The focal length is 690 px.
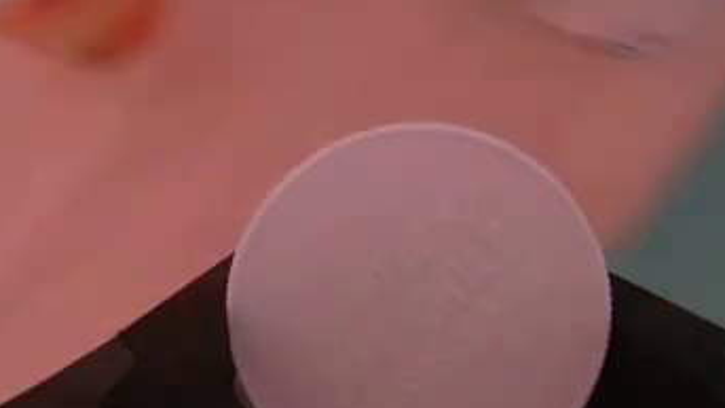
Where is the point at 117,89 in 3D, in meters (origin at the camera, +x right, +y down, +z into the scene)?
(-0.063, -0.029, 0.172)

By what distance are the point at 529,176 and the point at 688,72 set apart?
0.363 feet

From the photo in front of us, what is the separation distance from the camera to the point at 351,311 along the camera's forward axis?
0.076 meters

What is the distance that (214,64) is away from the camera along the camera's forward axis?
0.560 feet

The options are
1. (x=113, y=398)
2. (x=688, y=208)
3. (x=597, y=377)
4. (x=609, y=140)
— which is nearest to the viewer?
(x=113, y=398)

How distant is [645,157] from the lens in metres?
0.166

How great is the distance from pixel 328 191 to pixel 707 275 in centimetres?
19.7

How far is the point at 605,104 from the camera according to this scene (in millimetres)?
166

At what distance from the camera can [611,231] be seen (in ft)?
0.544

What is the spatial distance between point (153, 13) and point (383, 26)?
0.193 feet

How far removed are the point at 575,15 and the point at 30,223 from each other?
0.143m

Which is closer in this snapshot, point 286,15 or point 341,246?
point 341,246

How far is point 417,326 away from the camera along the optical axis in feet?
0.249

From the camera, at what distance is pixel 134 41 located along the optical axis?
17.0 cm

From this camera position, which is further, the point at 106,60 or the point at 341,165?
the point at 106,60

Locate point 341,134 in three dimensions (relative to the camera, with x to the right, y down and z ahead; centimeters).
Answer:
(-0.5, -1.7, 16.9)

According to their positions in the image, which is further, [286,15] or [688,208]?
[688,208]

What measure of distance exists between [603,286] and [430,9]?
0.109m

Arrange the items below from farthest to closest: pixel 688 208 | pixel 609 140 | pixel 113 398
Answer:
pixel 688 208 → pixel 609 140 → pixel 113 398

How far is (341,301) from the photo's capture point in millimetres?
76

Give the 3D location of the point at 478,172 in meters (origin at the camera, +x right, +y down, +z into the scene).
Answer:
(0.013, -0.004, 0.076)

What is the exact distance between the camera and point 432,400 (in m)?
0.076
